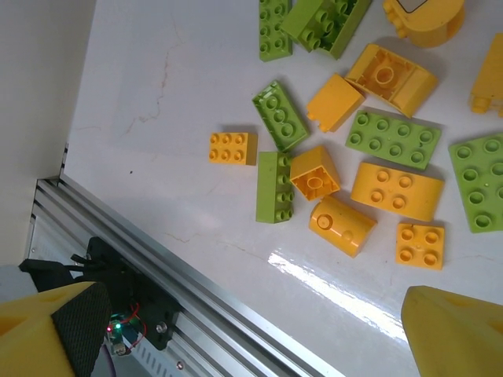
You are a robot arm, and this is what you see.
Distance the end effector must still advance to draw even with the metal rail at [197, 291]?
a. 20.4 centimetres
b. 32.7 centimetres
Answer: a. 20.4 centimetres
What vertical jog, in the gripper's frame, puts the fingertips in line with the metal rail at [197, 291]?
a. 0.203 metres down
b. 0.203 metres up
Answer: a. 0.203 metres down
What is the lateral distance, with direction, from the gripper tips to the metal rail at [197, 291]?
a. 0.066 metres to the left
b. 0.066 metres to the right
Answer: a. 0.066 metres to the left
